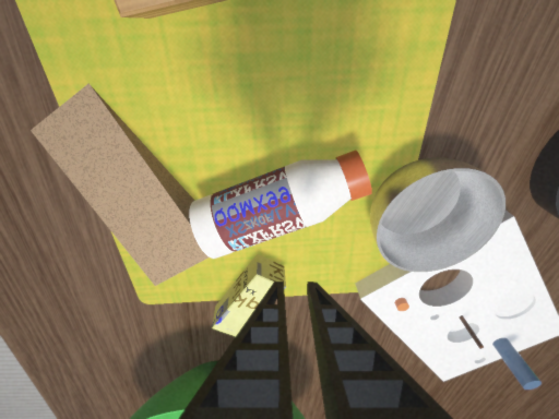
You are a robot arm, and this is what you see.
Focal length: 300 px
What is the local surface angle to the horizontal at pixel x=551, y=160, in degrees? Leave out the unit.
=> 90
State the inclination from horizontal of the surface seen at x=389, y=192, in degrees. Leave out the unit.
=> 86
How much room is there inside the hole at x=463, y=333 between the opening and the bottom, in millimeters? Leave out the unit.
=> 13
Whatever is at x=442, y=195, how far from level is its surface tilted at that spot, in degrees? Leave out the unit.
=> 0
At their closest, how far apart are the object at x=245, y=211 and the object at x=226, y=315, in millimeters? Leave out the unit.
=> 30
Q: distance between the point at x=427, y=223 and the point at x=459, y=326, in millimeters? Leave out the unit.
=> 148
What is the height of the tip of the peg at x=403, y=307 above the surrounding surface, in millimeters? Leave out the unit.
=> 6
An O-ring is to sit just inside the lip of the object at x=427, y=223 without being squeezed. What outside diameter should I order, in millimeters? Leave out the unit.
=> 80
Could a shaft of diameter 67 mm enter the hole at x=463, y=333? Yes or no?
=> No.
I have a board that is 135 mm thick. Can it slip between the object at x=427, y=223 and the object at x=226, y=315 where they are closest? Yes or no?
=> No.
